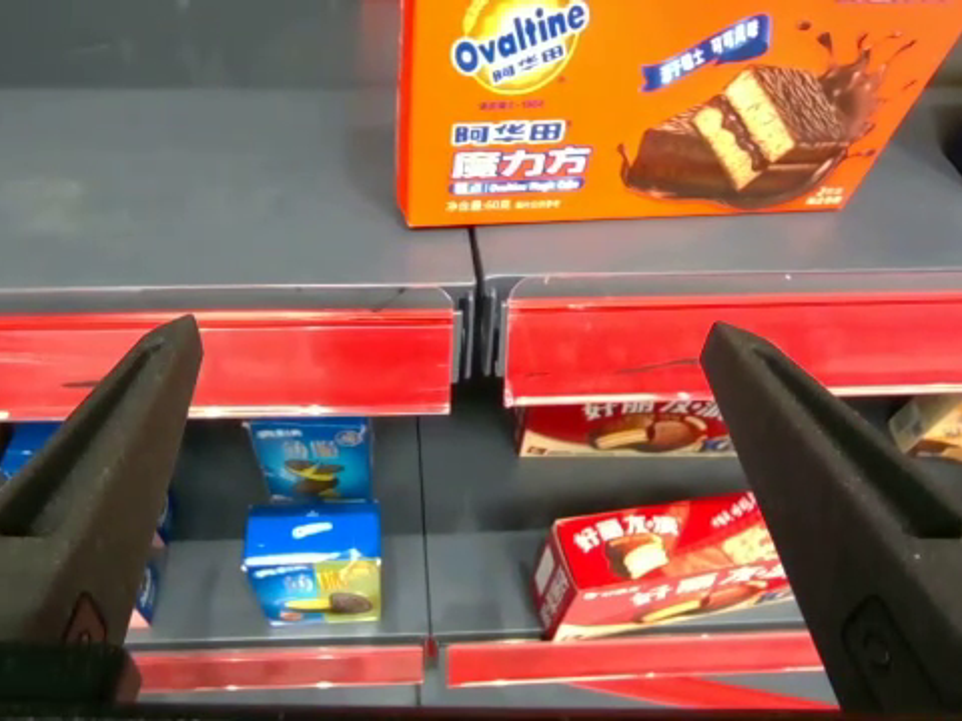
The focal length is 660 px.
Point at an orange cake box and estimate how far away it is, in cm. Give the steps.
Location: (598, 109)
Endpoints: (399, 113), (904, 113)
Span in pixels = 904 - 399 = 505 px
Actual span ≈ 17.4 cm
Distance = focal length × actual span / span in pixels = 660 × 17.4 / 505 = 22.7 cm
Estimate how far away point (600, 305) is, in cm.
22.9
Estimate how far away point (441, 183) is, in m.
0.229
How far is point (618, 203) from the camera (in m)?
0.243
